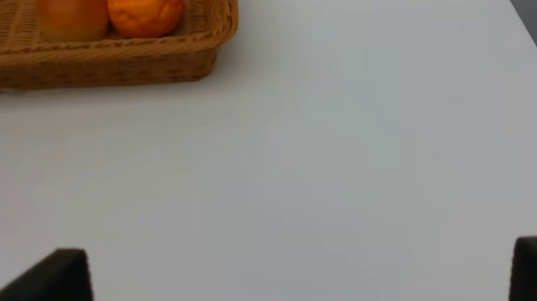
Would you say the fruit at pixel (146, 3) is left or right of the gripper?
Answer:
Left.
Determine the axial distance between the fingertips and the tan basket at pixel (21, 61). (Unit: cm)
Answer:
About 35.0 centimeters.
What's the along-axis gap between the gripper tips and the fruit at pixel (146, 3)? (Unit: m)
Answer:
About 0.421 meters.
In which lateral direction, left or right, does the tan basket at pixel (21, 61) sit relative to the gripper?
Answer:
Left.
